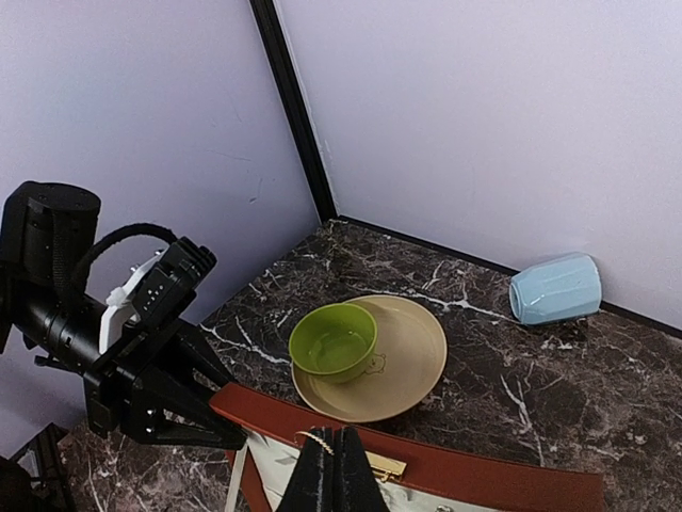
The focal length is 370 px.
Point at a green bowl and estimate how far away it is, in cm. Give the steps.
Position in the image: (333, 341)
Opposite edges: (289, 342), (375, 342)
Size in pixels = 375 - 289 = 86 px
Physical size ≈ 11.0 cm
Depth = focal length · physical size / size in pixels = 370 · 11.0 / 86 = 47.3 cm
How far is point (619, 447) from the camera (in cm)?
27.1
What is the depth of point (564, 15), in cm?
27.8
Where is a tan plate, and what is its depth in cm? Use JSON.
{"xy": [416, 363], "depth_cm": 43.7}
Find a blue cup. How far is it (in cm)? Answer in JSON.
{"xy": [554, 288], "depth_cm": 38.8}
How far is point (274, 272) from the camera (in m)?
0.67
